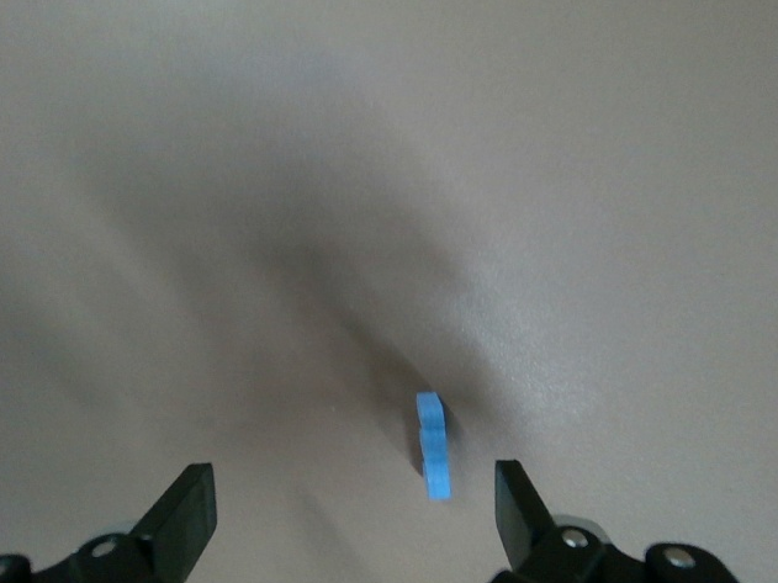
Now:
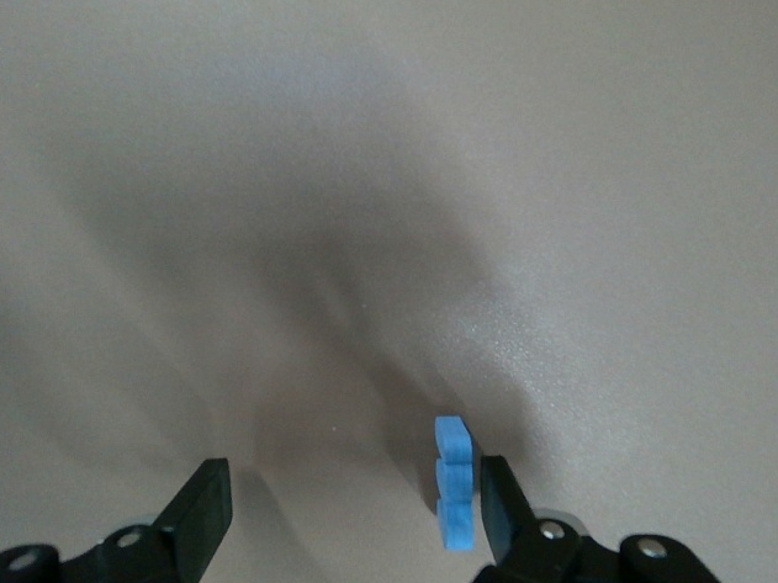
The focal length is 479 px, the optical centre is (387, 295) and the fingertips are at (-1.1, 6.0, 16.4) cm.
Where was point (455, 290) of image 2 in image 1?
[428, 286]
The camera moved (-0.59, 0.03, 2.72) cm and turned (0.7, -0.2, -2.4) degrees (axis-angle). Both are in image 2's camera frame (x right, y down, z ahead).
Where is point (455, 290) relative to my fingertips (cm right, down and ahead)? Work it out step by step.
Match in image 1: (428, 286)
Lens distortion: small
With the camera's turn undone = (428, 286) rotated by (-0.7, 0.2, 2.4) degrees = (430, 294)
Disparity in x = 430 − 455 = -25 px
Pixels from centre = 430 − 387 = 43 px
Depth = (focal length × move right − pixels from centre × move ahead) / disparity = (479 × (-0.59) − 43 × 2.72) / (-25) = (-282.61 − 116.96) / (-25) = -399.57 / (-25) = 16.0 cm
Right of the camera = (x − centre x) × depth / focal length = (455 − 387) × 16.0 / 479 = 2.3 cm
Down from the camera = (y − centre y) × depth / focal length = (290 − 295) × 16.0 / 479 = -0.2 cm
From the fingertips = (right, down, depth) − fingertips = (2.3, -0.2, 16.0) − (-1.1, 6.0, 16.4) = (3.4, -6.2, -0.4) cm
Is that point where the fingertips would close? no
